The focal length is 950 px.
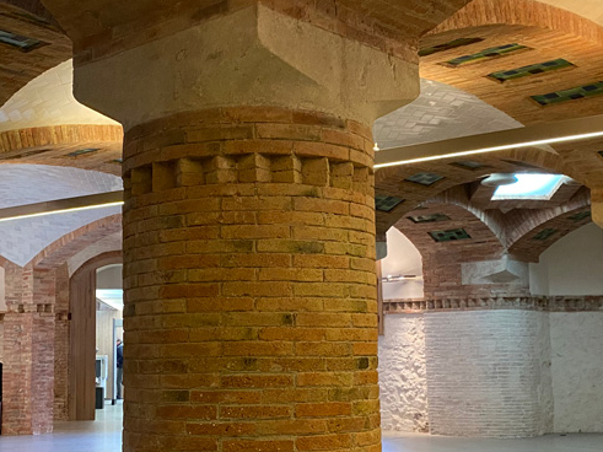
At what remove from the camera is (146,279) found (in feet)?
16.0

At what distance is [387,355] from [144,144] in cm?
1440

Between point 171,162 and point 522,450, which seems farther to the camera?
point 522,450

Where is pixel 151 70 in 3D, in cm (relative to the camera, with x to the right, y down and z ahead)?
(-80, -83, 505)

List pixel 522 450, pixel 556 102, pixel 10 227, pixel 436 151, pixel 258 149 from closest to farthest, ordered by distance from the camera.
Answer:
1. pixel 258 149
2. pixel 436 151
3. pixel 556 102
4. pixel 522 450
5. pixel 10 227

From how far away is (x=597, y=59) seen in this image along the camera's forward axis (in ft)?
27.0

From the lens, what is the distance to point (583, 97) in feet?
30.0

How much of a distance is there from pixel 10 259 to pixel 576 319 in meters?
11.0

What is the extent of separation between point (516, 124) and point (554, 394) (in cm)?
848

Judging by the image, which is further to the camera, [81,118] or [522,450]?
[522,450]

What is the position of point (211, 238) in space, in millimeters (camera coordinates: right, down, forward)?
(-449, 65, 4704)

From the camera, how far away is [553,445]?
1561cm

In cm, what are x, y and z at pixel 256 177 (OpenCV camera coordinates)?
(-23, -24, 475)

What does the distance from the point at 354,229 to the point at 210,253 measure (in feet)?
2.63

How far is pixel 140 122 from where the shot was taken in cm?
507

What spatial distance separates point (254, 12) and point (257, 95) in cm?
40

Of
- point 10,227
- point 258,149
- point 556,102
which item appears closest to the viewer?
point 258,149

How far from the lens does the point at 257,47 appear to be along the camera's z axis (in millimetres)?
4750

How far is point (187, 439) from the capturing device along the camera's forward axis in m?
4.59

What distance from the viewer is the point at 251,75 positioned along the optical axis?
482cm

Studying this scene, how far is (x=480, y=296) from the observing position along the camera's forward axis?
17.5m

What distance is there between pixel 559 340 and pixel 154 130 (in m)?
14.7
